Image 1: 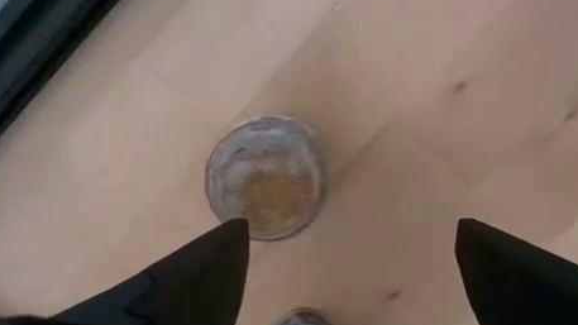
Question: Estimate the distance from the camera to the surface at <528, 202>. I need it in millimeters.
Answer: Approximately 174 millimetres.

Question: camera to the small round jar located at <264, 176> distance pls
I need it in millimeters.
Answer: Approximately 119 millimetres.

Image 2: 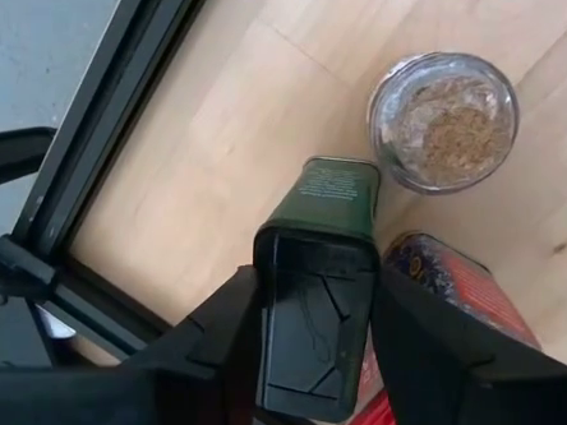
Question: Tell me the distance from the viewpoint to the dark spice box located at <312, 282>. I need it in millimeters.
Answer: Approximately 100 millimetres.

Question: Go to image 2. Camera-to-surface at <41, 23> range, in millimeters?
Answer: Approximately 1033 millimetres.

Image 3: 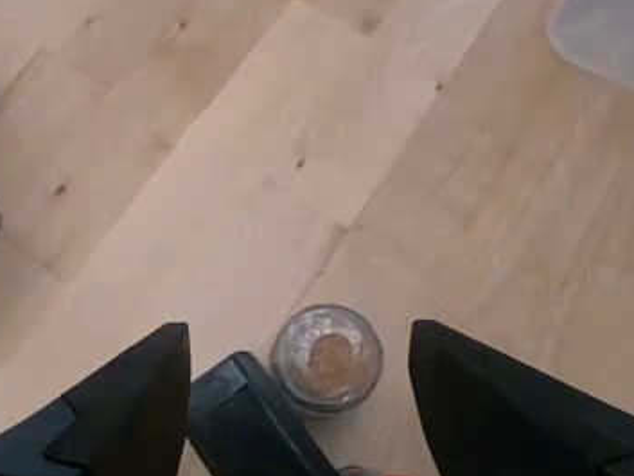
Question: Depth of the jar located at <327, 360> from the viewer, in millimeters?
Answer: Approximately 205 millimetres.

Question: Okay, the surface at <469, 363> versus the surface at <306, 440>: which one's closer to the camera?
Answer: The surface at <469, 363>.

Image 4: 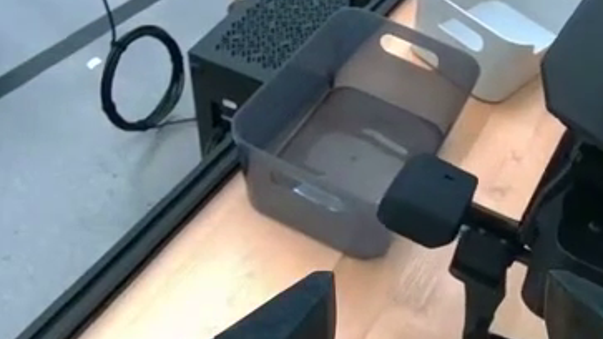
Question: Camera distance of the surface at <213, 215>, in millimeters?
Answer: Approximately 432 millimetres.

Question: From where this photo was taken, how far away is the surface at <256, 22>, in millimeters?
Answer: Approximately 1066 millimetres.

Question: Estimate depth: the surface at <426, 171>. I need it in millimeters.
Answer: Approximately 259 millimetres.

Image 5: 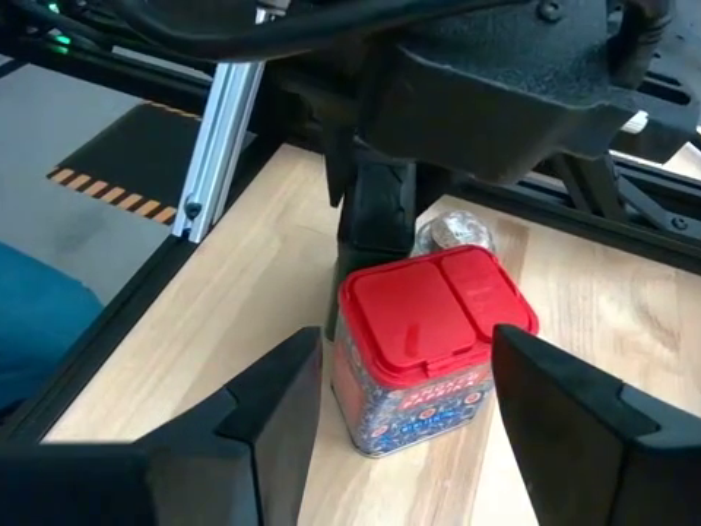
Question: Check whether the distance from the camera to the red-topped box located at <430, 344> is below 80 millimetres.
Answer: Nope.

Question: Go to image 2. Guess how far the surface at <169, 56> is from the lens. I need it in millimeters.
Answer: Approximately 165 millimetres.

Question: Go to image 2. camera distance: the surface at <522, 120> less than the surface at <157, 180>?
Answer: Yep.

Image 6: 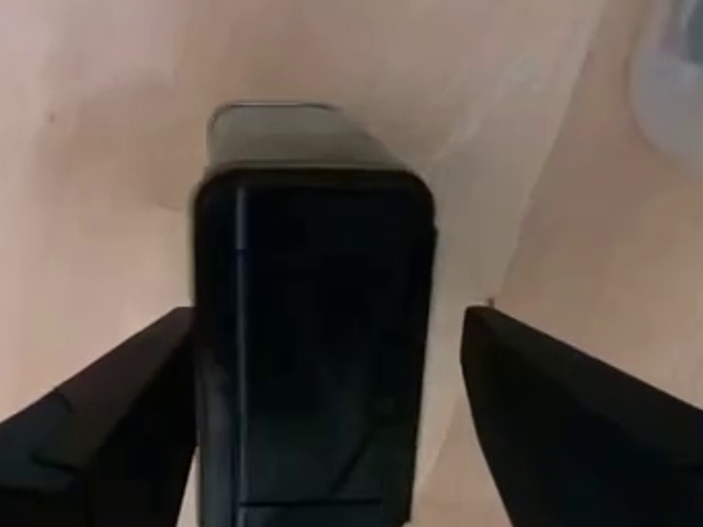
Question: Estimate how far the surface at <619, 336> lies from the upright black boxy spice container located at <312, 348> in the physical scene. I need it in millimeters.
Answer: Approximately 130 millimetres.

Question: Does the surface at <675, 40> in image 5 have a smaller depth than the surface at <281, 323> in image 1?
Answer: Nope.

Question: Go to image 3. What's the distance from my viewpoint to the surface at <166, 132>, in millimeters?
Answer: Approximately 284 millimetres.

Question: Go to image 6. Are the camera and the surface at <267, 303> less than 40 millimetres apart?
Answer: Nope.

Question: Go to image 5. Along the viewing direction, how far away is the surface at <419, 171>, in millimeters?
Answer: Approximately 214 millimetres.

